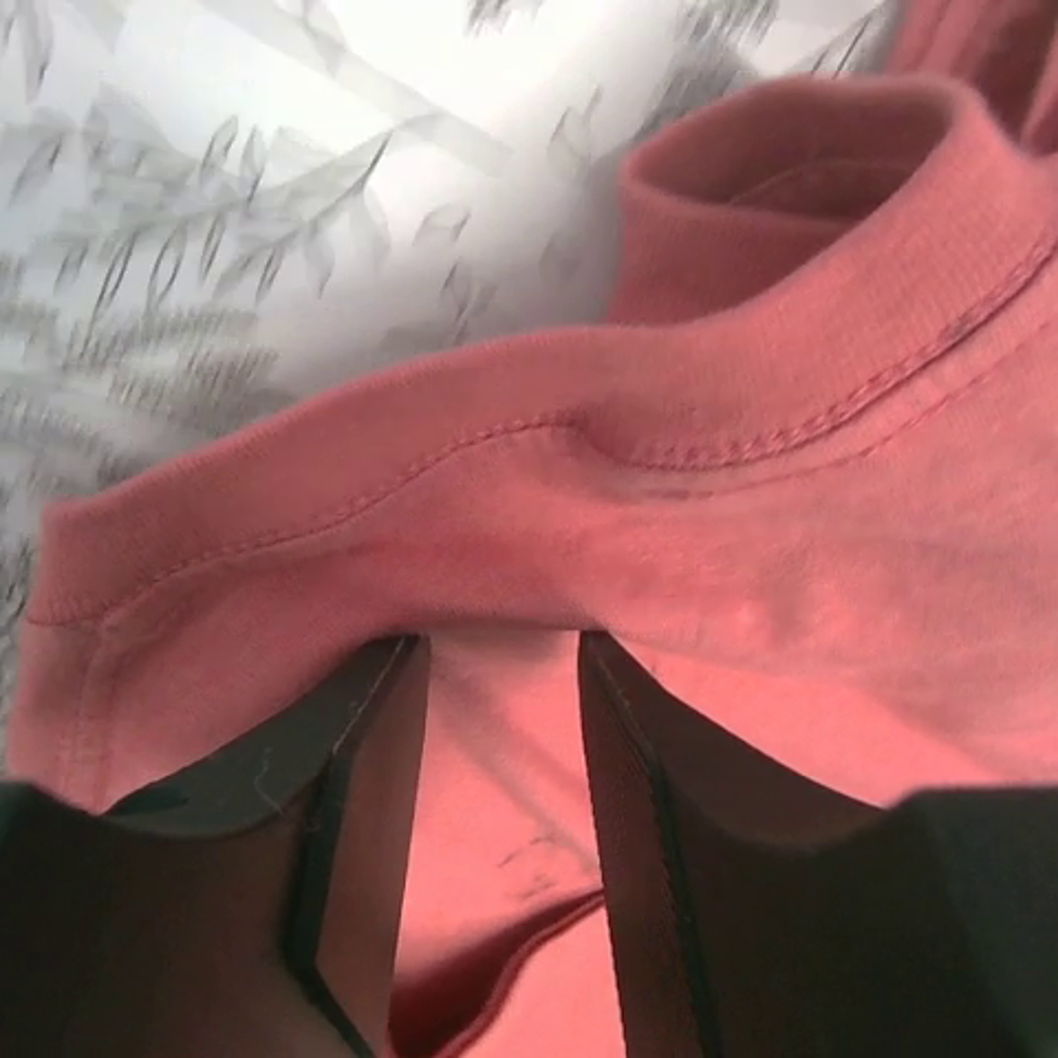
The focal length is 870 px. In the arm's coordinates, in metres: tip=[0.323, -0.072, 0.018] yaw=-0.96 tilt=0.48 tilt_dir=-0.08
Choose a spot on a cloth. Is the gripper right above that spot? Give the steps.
Cloth: at (865, 457)
Where the gripper would land: (494, 641)
Gap right in the picture: about 0.035 m
Gap up in the picture: about 0.047 m
Picture right, in the arm's axes = (cos(yaw), sin(yaw)) = (cos(-0.96), sin(-0.96)) = (0.574, -0.819)
Picture up, in the arm's axes = (-sin(yaw), cos(yaw)) = (0.819, 0.574)
Move = gap right * picture right + gap up * picture up = 0.035 * (0.574, -0.819) + 0.047 * (0.819, 0.574) = (0.059, -0.002) m
Goal = tip + move = (0.323, -0.072) + (0.059, -0.002) = (0.382, -0.074) m
Length of the move = sqrt(0.059^2 + (-0.002)^2) = 0.059 m
Lined up (within 0.02 m)? 0.059 >= 0.02, so no
